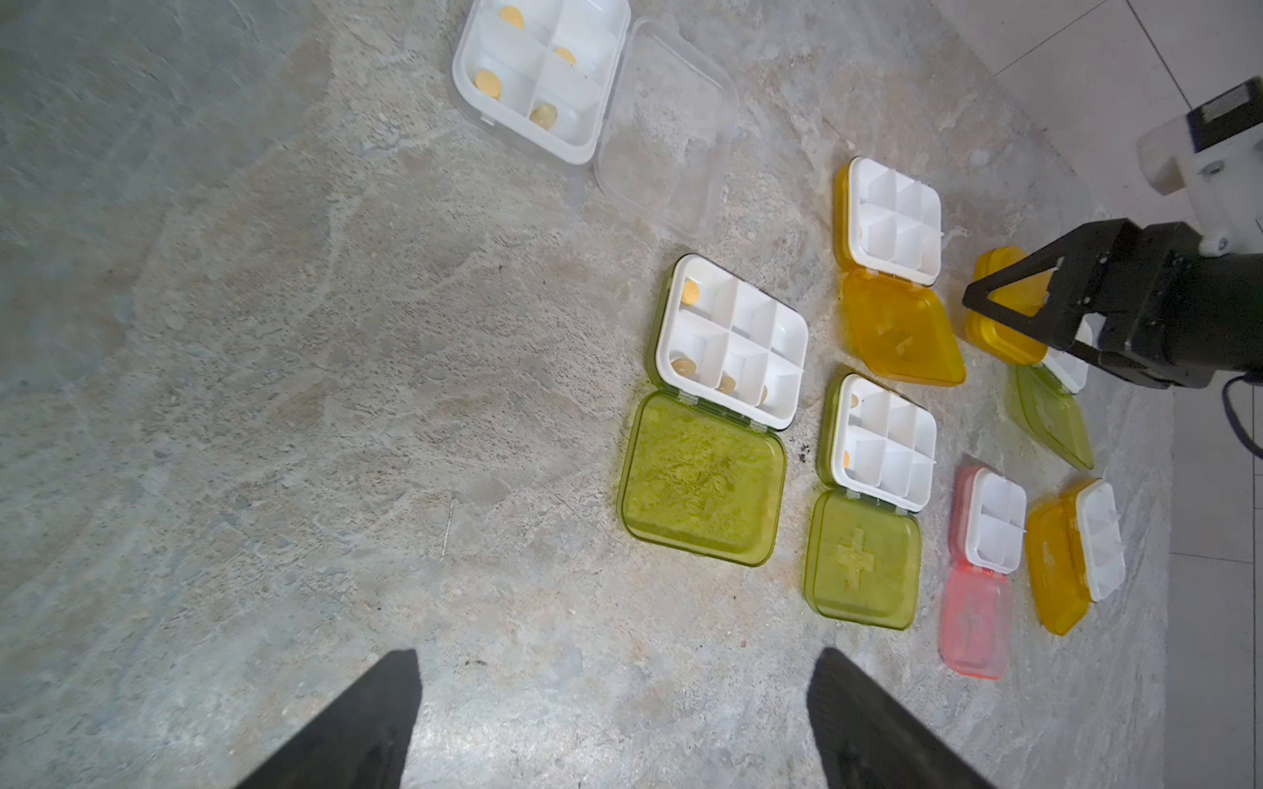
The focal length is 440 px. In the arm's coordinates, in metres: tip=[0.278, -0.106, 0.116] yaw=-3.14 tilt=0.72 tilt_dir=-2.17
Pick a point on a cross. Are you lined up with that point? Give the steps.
Cross: at (857, 560)
Where the gripper would land if it went straight down: (507, 567)
Offset right in the picture ≈ 0.213 m
Offset up in the picture ≈ -0.014 m
Picture right, in the arm's axes = (cos(yaw), sin(yaw)) = (cos(-3.14), sin(-3.14)) = (-1.000, -0.002)
Picture up, in the arm's axes = (-sin(yaw), cos(yaw)) = (0.002, -1.000)
Move = offset right * picture right + offset up * picture up = 0.213 * (-1.000, -0.002) + (-0.014) * (0.002, -1.000) = (-0.213, 0.014) m
Target = tip + move = (0.278, -0.106) + (-0.213, 0.014) = (0.065, -0.092) m
Distance to move = sqrt((-0.213)^2 + 0.014^2) = 0.213 m
Lined up (within 0.02 m)? 0.213 >= 0.02, so no
